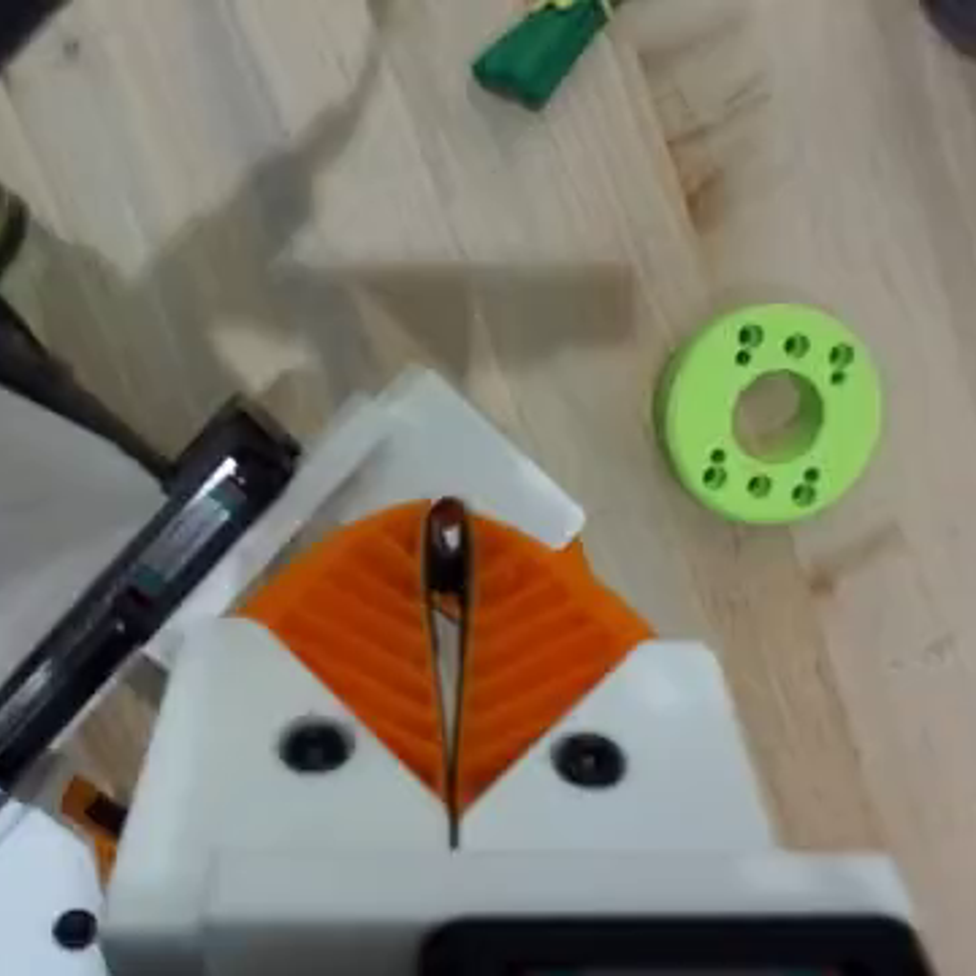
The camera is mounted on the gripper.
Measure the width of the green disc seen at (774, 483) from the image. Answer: 0.090 m
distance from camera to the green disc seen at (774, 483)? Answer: 0.398 m
